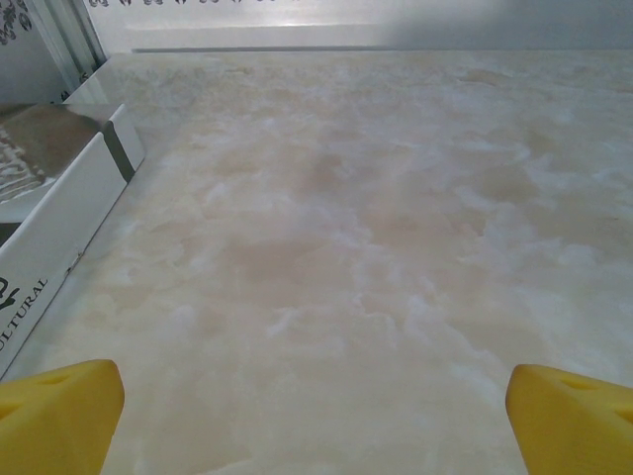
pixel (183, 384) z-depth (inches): 6
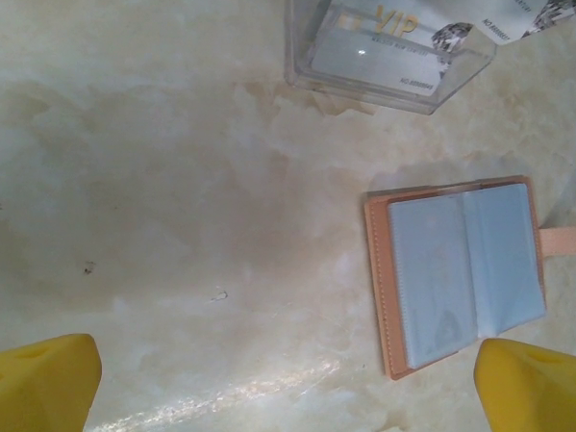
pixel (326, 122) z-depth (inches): 8
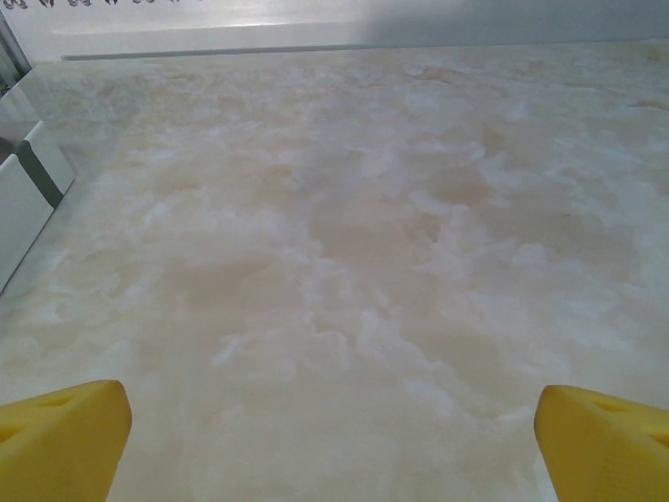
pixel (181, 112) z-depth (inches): 13
